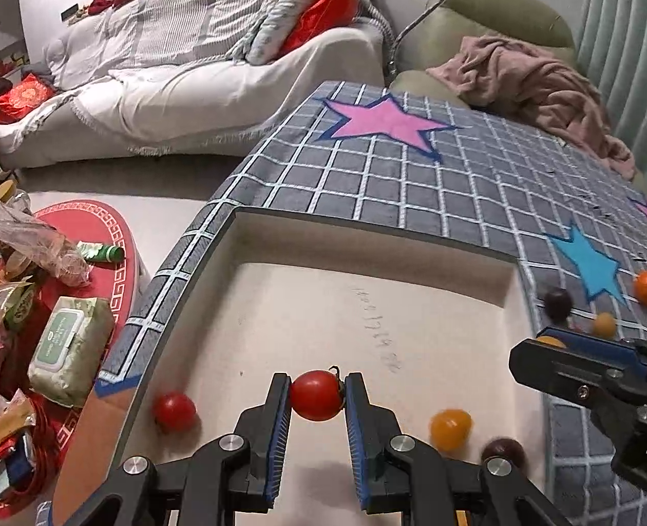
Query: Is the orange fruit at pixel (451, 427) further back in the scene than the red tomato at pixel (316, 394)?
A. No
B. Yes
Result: B. Yes
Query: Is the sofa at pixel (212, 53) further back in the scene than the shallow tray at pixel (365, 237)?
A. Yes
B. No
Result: A. Yes
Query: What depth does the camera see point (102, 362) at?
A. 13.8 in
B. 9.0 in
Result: A. 13.8 in
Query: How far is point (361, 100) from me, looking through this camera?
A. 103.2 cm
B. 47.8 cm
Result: B. 47.8 cm
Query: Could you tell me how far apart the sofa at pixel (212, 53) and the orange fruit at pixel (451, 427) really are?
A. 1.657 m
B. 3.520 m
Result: A. 1.657 m
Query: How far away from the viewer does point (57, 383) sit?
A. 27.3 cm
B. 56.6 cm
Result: A. 27.3 cm
